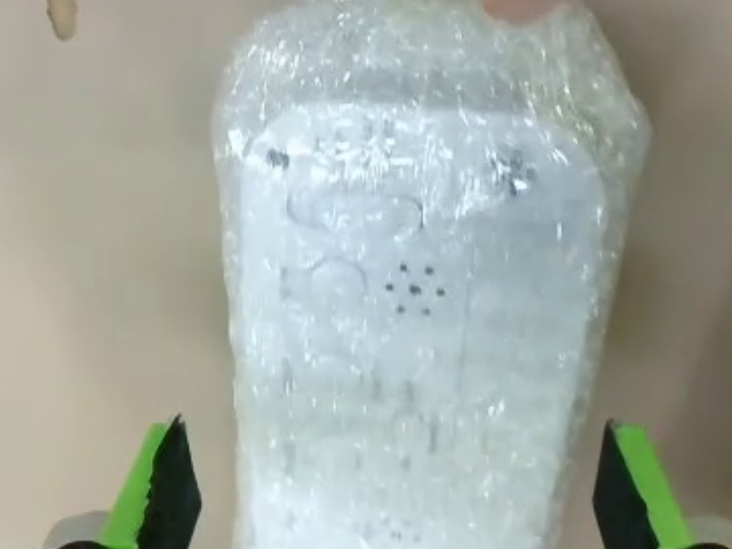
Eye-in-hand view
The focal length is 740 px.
The surface at <212, 486> sits 23.5 cm from the camera.
Seen from the camera, the surface at <560, 336> lies at a depth of 13.6 cm.
The estimated depth of the surface at <694, 432> from the camera is 19.9 cm.
The distance from the camera to the surface at <643, 100> comes out to 16.6 cm.
